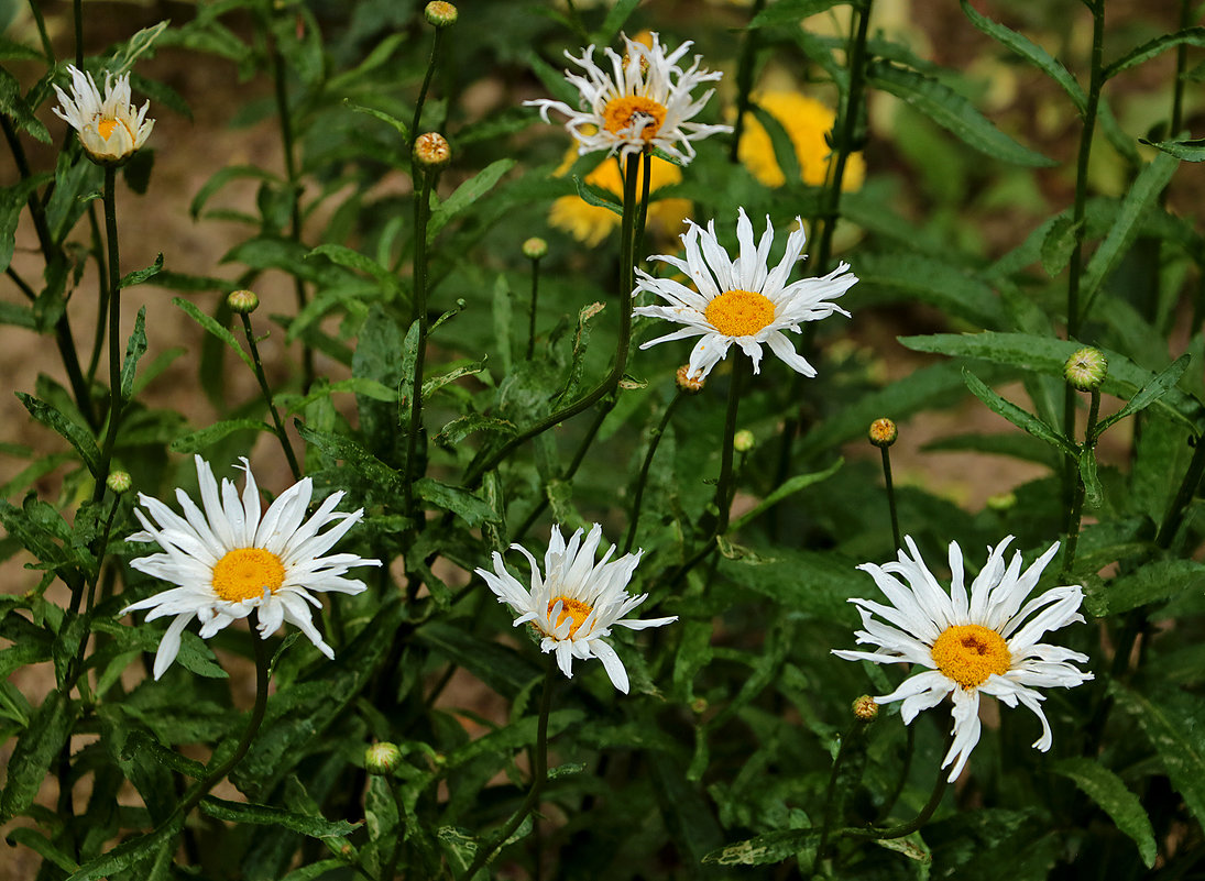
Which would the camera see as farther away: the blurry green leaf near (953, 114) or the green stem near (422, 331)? blurry green leaf
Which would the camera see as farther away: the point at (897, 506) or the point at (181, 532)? point at (897, 506)
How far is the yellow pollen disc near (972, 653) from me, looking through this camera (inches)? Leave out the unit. 24.1
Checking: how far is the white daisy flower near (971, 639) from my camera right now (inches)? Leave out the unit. 24.4
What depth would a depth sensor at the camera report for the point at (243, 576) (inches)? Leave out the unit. 23.8
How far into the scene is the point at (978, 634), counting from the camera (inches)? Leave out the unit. 24.5
